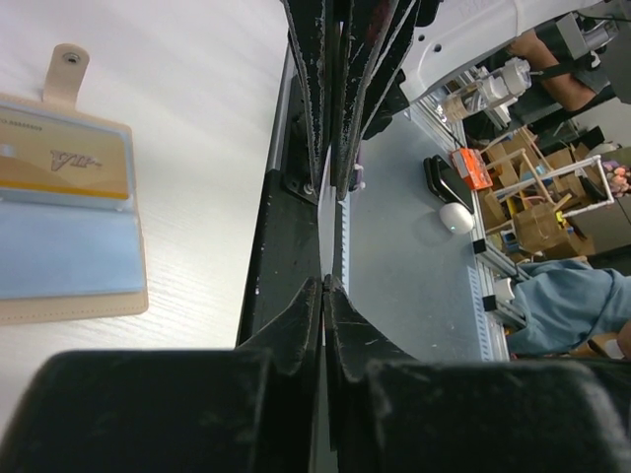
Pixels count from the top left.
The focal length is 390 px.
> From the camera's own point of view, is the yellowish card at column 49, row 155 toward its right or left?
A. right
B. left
B.
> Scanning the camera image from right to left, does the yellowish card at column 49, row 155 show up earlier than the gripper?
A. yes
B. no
B.
